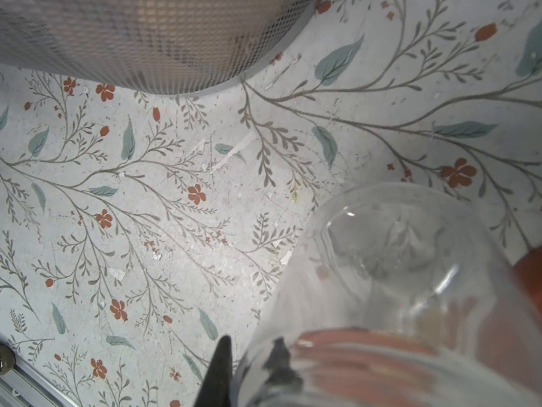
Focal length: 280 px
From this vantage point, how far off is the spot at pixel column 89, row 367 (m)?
0.251
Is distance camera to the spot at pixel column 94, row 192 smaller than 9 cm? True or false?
False
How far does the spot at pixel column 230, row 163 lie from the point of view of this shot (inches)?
7.5
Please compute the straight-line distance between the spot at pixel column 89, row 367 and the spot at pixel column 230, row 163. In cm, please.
22.6
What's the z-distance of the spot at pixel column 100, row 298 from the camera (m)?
0.235
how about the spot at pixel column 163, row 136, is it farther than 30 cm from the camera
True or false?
False
